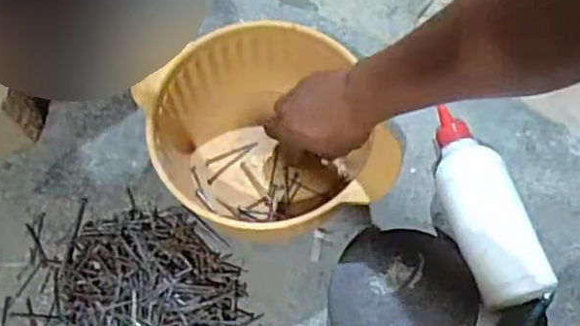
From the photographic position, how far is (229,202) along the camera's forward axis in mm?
670

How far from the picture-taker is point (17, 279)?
64.8 cm

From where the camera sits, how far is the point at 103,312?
1.992 feet

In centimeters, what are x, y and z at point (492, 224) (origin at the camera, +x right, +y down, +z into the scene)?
(18.7, 5.7, 58.4)

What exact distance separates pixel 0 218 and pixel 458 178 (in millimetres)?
470

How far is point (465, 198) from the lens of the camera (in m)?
0.60

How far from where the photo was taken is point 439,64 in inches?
17.48

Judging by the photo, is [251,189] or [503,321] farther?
[251,189]

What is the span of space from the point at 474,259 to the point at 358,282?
10.9cm

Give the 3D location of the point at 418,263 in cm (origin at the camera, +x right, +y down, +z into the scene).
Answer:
(11.9, 9.4, 59.0)

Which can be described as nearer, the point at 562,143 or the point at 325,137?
the point at 325,137

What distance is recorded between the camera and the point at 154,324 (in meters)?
0.59

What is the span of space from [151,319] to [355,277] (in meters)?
0.19

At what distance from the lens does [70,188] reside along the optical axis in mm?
688

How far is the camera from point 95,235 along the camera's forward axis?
653 mm

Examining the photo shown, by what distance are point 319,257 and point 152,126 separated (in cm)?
20.9

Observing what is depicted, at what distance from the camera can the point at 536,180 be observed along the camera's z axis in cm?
66.4

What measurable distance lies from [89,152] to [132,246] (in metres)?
0.13

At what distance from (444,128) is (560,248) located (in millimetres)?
168

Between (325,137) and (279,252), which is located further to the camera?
(279,252)

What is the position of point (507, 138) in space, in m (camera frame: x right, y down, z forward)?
(0.235, -0.027, 0.683)
